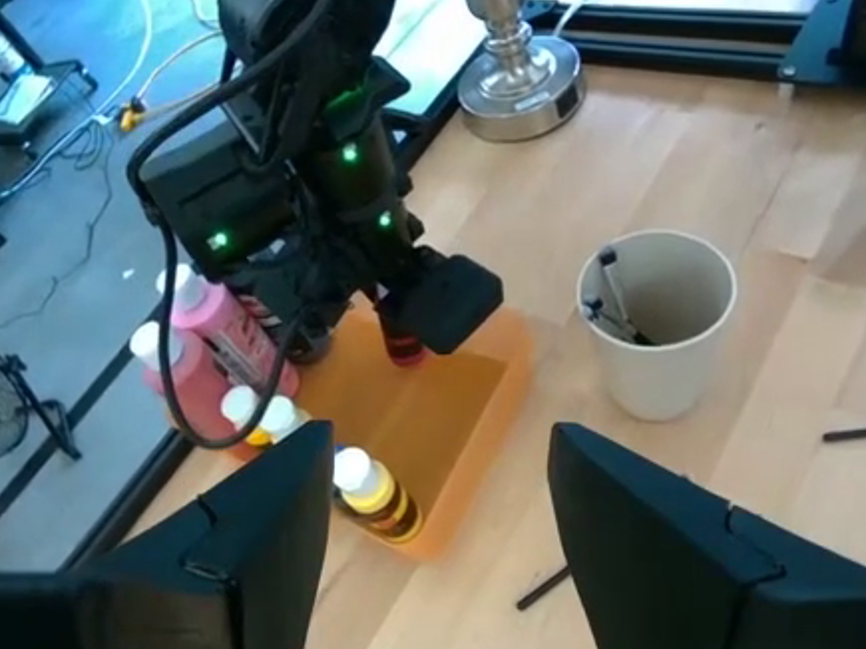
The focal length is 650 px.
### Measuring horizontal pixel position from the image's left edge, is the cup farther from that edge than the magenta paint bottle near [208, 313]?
yes

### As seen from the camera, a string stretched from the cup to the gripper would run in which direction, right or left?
left

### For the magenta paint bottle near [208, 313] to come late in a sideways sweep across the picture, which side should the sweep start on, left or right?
right

